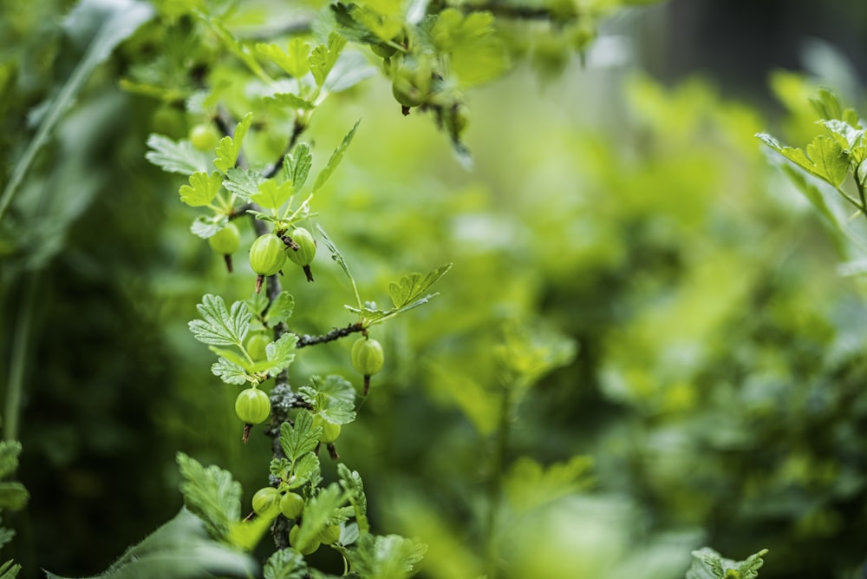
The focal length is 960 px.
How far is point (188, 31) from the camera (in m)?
0.386
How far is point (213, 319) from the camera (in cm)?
30.4
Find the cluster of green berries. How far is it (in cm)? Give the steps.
Position in the image: (292, 511)
Endpoints: (257, 490), (330, 544)
Apparent size = √((330 − 257)² + (544 − 490)²) = 91 px
Real size ≈ 2.8 cm
Distance from the camera = focal length × real size / apparent size = 960 × 2.8 / 91 = 29.5 cm
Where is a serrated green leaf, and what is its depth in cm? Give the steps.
Position in the image: (211, 496)
Endpoints: (182, 452), (230, 543)
Apparent size = √((230 − 182)² + (543 − 452)²) = 103 px
Real size ≈ 3.2 cm
Distance from the camera = focal length × real size / apparent size = 960 × 3.2 / 103 = 29.8 cm
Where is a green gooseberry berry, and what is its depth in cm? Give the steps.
Position in the image: (266, 257)
Endpoints: (257, 292), (273, 233)
Apparent size = √((273 − 257)² + (292 − 233)²) = 61 px
Real size ≈ 1.9 cm
Distance from the camera = focal length × real size / apparent size = 960 × 1.9 / 61 = 29.9 cm
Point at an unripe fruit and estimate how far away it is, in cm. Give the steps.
Position in the image: (367, 358)
Endpoints: (366, 338), (366, 394)
Apparent size = 394 − 338 = 56 px
Real size ≈ 1.8 cm
Distance from the camera = focal length × real size / apparent size = 960 × 1.8 / 56 = 30.9 cm
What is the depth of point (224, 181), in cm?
30.7
